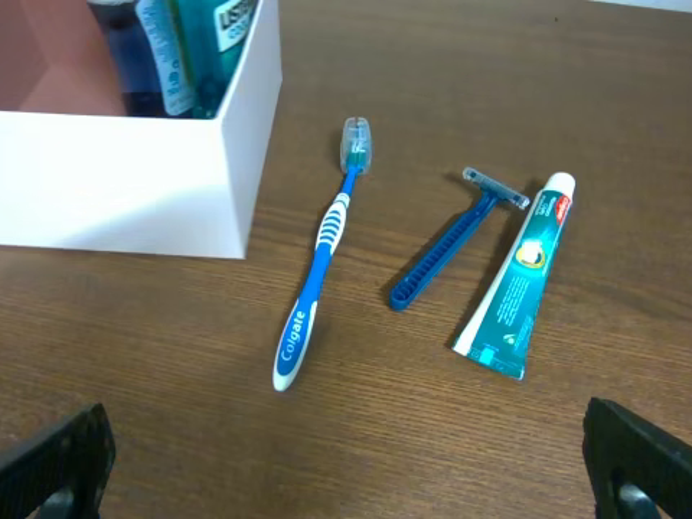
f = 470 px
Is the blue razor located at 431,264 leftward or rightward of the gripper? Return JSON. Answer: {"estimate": "right"}
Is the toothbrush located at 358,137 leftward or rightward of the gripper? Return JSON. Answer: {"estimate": "right"}
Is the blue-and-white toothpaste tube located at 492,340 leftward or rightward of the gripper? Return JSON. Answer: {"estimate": "right"}
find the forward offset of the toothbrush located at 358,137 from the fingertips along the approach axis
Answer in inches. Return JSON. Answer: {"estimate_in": 9.4}
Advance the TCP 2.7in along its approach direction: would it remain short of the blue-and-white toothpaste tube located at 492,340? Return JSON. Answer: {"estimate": true}
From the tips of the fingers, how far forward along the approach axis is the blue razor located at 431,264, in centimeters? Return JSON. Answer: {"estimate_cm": 16.7}
